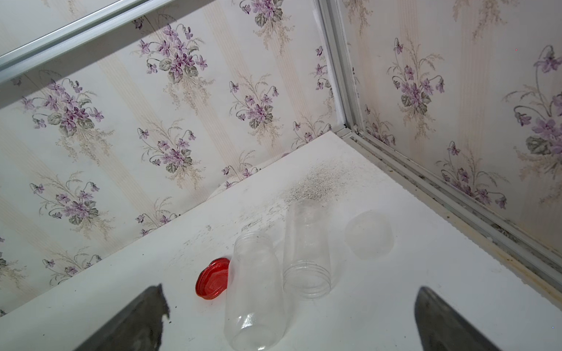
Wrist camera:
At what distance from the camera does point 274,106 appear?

23.7 inches.

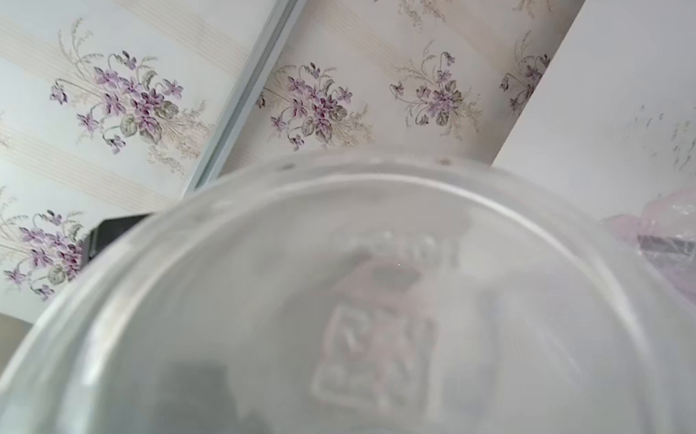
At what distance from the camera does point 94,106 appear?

23.1 inches.

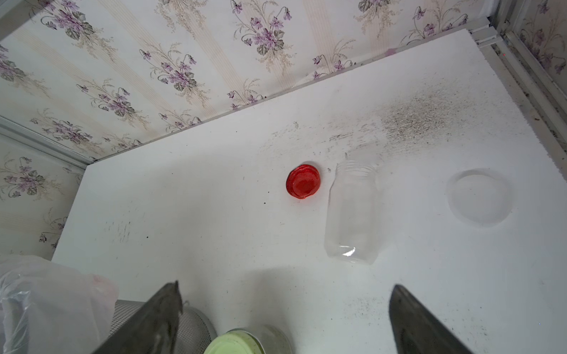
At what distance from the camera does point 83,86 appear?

22.6 inches.

